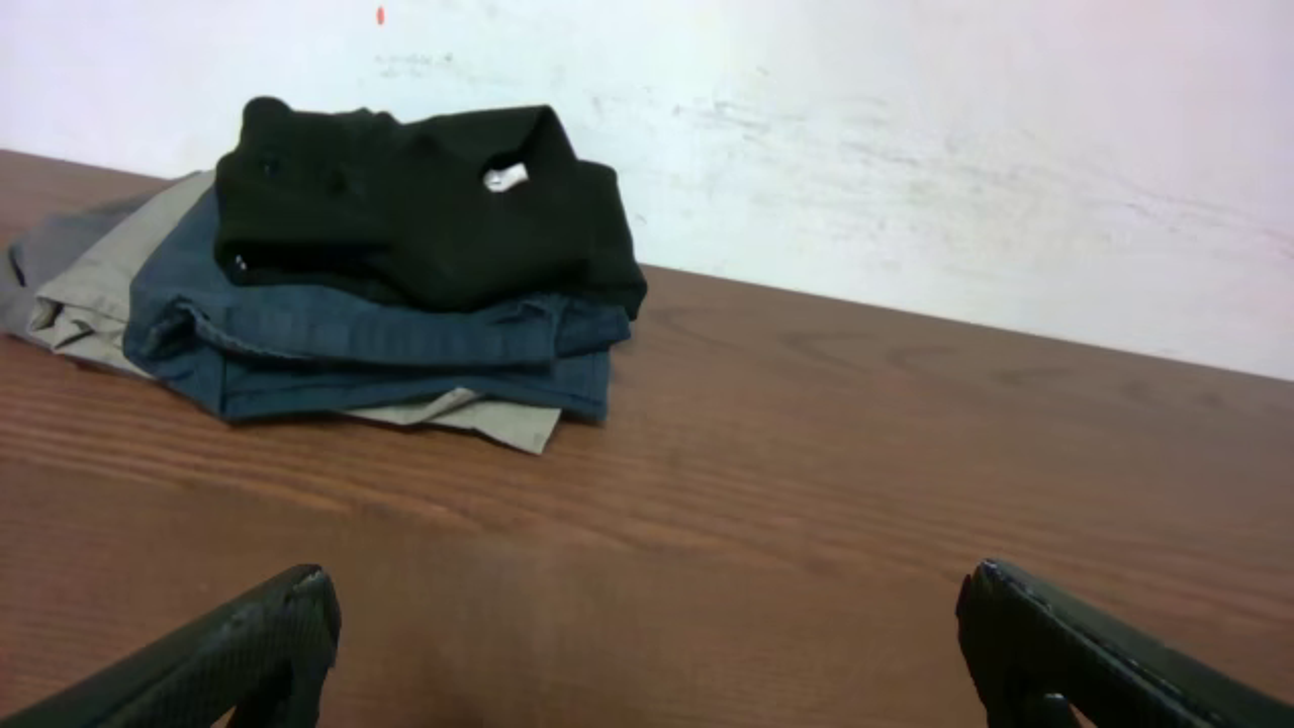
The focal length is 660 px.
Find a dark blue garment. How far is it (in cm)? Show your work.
Position in the image: (271, 350)
Opposite edges: (132, 282), (603, 414)
Size in the image = √((603 - 132)² + (414 - 282)²) = 489 px
True size ≈ 24.5 cm
Distance = focal length × true size / size in the image = 660 × 24.5 / 489 = 33.1 cm
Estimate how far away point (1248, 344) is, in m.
0.661
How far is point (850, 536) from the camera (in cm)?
35.8
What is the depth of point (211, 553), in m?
0.272
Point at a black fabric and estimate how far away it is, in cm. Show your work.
Position in the image: (360, 213)
Opposite edges: (218, 199), (622, 214)
Size in the image = √((622 - 218)² + (214 - 199)²) = 404 px
True size ≈ 22.4 cm
Distance = focal length × true size / size in the image = 660 × 22.4 / 404 = 36.6 cm
